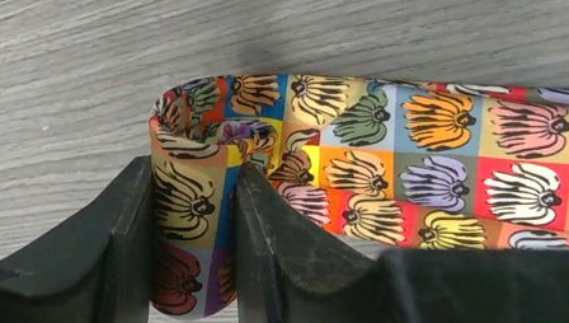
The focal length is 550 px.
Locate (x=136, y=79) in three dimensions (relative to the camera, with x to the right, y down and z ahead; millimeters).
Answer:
(-53, -29, 190)

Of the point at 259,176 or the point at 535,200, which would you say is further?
the point at 535,200

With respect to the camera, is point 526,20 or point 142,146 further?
point 142,146

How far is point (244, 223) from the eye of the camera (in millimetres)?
109

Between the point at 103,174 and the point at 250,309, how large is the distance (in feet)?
0.393

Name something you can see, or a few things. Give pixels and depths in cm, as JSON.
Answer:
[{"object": "small roll", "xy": [202, 182], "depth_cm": 12.2}]

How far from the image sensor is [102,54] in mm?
191

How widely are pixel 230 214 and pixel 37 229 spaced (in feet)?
0.415

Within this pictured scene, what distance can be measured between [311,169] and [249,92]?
31mm

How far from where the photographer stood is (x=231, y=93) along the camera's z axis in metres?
0.167

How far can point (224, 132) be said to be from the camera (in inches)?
6.11

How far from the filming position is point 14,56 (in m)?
0.200

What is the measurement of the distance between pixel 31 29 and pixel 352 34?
0.121 metres

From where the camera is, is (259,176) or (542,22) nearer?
(259,176)

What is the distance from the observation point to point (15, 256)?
81 mm

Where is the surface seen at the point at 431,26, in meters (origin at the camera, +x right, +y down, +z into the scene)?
(0.042, -0.040, 0.165)

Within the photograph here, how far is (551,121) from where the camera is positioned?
154mm

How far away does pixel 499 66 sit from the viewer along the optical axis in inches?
6.44
